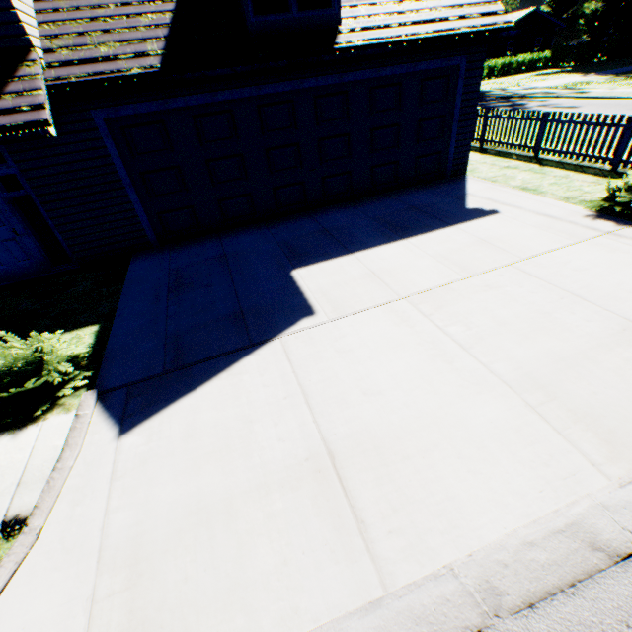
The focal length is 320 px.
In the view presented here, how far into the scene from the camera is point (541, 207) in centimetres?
738

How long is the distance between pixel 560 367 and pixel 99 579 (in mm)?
4925

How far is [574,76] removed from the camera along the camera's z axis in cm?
3109

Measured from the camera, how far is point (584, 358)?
145 inches

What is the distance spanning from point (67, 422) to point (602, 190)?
11706mm

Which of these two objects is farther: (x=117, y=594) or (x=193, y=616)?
(x=117, y=594)

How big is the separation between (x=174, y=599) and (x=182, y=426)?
1579 millimetres

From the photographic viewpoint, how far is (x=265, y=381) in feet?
13.3

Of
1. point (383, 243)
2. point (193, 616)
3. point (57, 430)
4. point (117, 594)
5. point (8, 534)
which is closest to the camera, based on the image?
point (193, 616)

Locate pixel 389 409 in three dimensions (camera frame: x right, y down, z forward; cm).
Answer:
(81, 102, 346)

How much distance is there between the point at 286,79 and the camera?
7.15 meters

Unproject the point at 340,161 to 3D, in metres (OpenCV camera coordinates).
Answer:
(0.66, -4.20, 8.59)

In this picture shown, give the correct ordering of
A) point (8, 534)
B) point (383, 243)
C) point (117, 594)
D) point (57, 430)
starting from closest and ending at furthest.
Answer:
1. point (117, 594)
2. point (8, 534)
3. point (57, 430)
4. point (383, 243)

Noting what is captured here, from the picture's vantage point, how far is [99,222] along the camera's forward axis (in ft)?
24.4

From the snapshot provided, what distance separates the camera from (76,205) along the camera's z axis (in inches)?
280

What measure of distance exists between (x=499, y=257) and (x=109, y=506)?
6.72 m

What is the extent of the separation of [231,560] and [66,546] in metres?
1.51

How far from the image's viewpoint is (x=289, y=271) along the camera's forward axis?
250 inches

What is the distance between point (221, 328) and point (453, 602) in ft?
13.8

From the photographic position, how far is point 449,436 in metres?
3.14

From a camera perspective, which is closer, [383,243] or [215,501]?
[215,501]

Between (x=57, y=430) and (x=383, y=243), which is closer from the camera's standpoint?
(x=57, y=430)

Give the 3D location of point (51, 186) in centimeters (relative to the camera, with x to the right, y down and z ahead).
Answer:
(-566, -278, 677)
